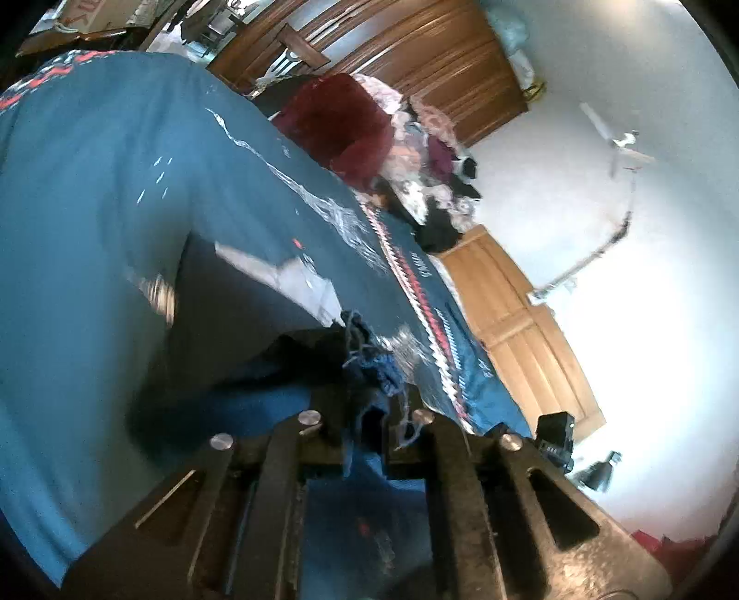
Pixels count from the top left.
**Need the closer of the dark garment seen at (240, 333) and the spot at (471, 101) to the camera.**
The dark garment seen at (240, 333)

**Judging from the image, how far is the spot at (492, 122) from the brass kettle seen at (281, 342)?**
I'd need a view that shows the brass kettle, and this one doesn't.

